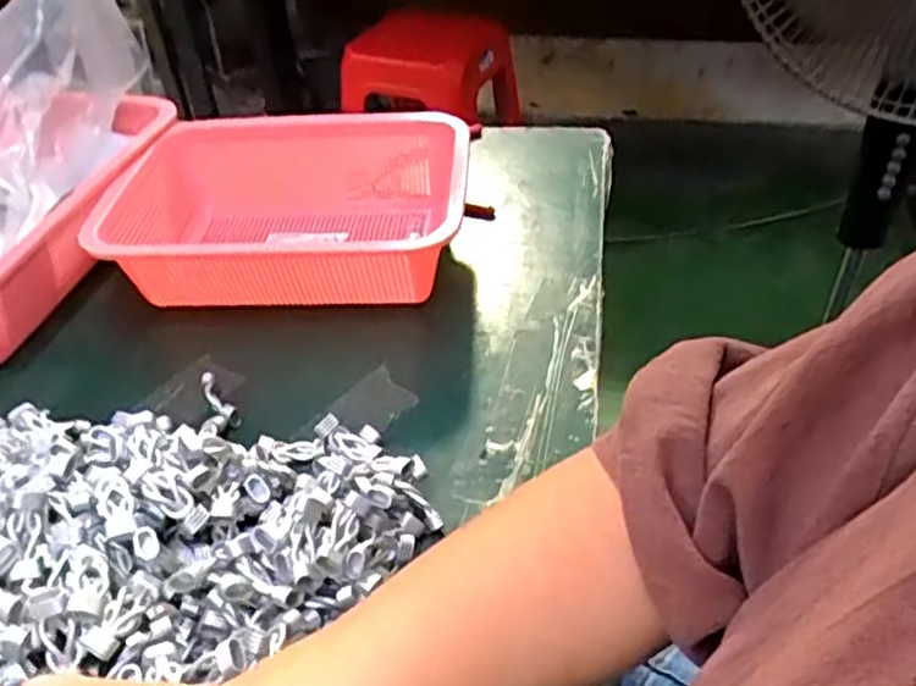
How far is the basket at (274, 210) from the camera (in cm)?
61.6
